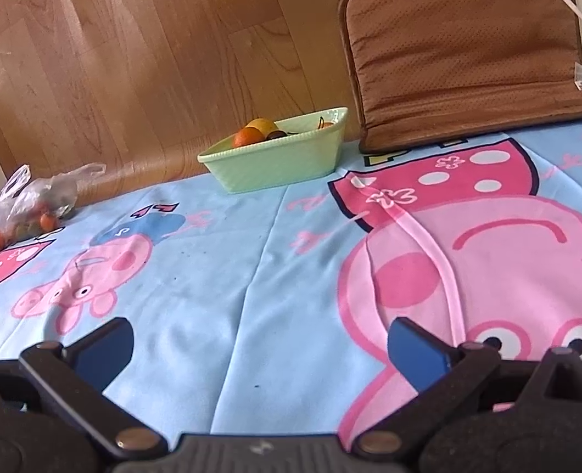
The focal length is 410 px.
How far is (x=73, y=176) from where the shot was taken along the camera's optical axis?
634mm

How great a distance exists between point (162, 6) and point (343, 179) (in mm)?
398

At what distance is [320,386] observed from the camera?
0.188 meters

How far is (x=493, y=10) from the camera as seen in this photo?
467mm

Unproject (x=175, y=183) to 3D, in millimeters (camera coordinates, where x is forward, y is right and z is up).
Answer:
(612, -178, 82)

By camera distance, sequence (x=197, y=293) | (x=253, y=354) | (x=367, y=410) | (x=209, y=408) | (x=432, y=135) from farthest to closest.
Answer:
1. (x=432, y=135)
2. (x=197, y=293)
3. (x=253, y=354)
4. (x=209, y=408)
5. (x=367, y=410)

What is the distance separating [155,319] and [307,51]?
1.485 feet

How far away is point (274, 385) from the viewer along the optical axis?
0.197 m

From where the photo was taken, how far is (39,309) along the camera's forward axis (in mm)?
335

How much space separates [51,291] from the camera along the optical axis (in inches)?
14.53

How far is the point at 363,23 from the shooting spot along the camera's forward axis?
51.6 cm

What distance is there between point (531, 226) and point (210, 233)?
0.917ft

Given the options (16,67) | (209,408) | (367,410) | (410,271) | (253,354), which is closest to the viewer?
(367,410)

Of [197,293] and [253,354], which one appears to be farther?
[197,293]

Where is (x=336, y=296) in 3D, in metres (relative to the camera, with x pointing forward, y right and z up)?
(0.245, 0.028, -0.036)

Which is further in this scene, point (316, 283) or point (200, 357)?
point (316, 283)

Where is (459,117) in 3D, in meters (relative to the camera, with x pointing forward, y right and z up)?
(0.488, 0.223, 0.153)

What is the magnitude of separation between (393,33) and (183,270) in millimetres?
431

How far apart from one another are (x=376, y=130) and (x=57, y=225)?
52.9 cm

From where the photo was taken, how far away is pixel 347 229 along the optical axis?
0.311m

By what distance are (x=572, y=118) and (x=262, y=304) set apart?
1.328 ft

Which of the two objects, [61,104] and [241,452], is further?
[61,104]

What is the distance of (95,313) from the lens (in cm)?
30.3
